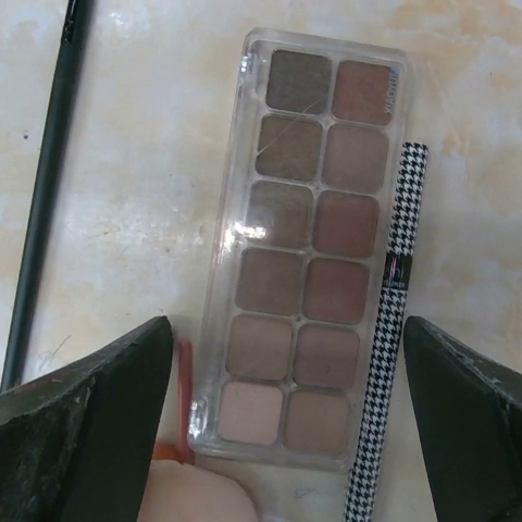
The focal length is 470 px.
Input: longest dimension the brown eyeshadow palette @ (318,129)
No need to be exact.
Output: 0.14 meters.
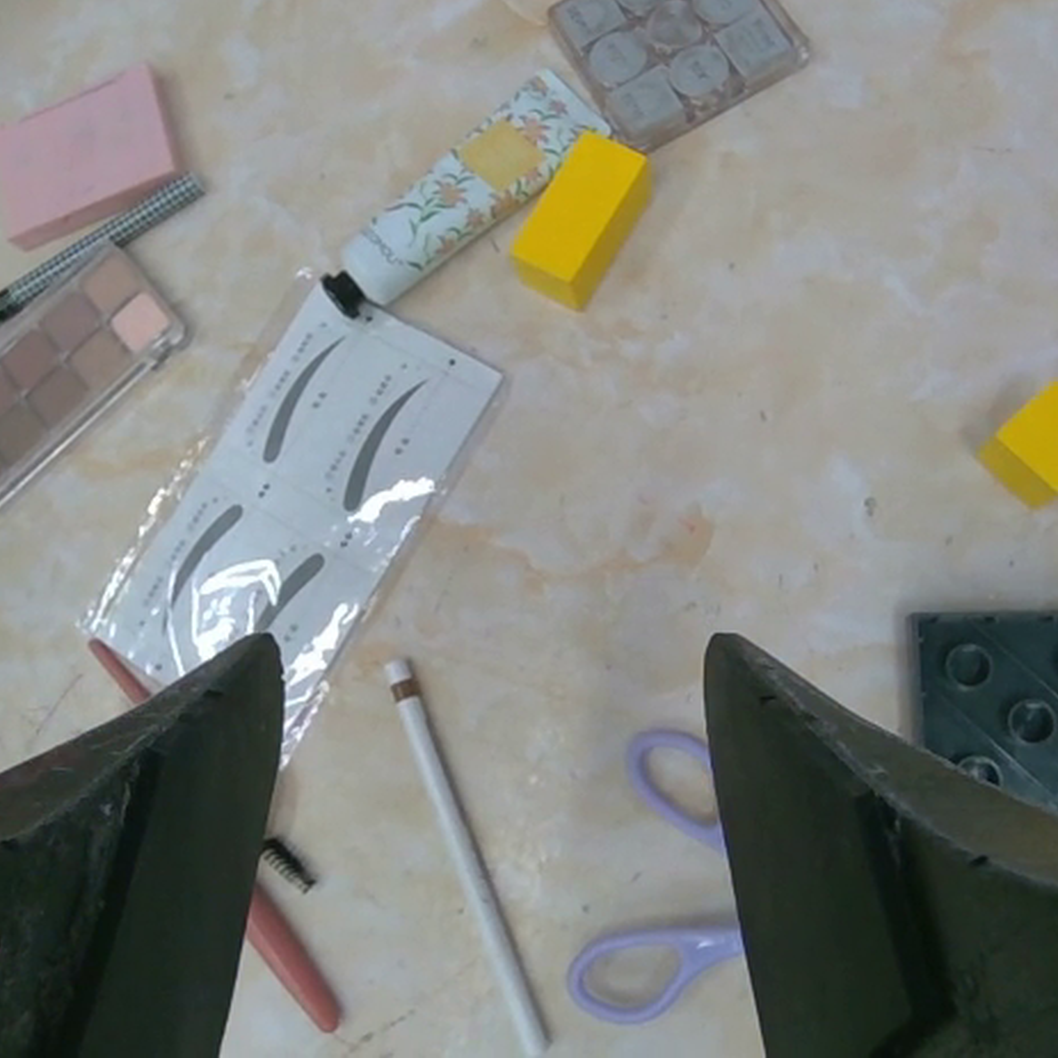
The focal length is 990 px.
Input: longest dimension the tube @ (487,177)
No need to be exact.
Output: 0.12 meters.
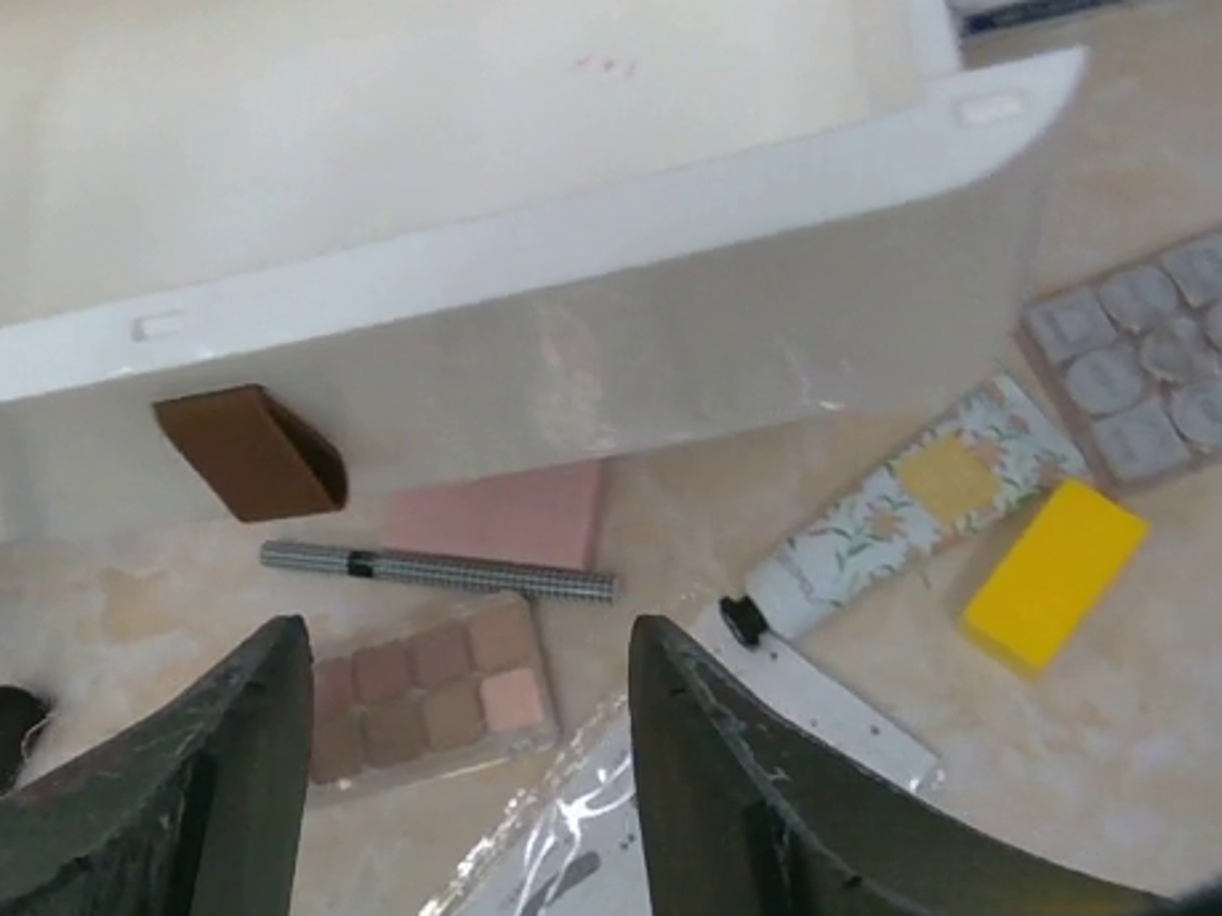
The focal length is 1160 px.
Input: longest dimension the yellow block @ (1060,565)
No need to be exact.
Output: 0.05 meters.
